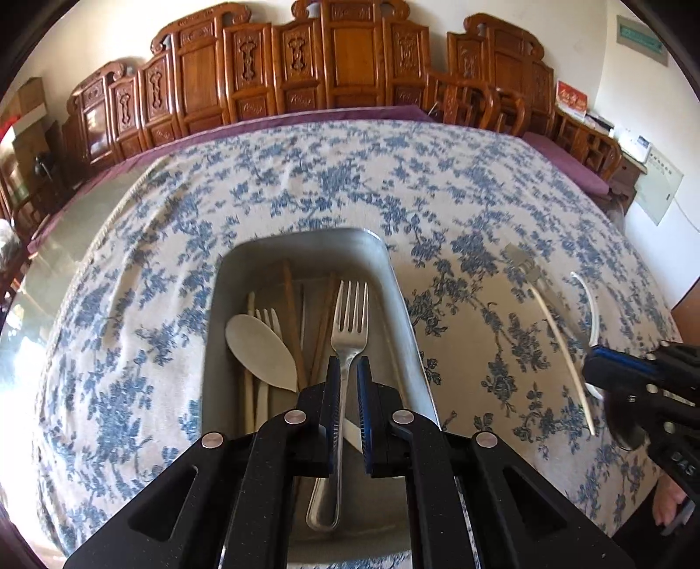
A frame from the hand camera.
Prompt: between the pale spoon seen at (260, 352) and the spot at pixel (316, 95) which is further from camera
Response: The spot at pixel (316, 95).

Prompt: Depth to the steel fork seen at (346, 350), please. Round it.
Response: 19 cm.

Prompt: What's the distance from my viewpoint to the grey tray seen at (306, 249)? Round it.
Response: 21 cm.

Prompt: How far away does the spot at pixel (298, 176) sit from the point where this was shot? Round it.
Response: 35 cm.

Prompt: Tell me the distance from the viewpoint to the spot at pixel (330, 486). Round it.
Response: 14 cm.

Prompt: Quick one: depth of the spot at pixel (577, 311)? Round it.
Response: 21 cm.

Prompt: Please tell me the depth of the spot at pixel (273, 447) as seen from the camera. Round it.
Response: 6 cm.

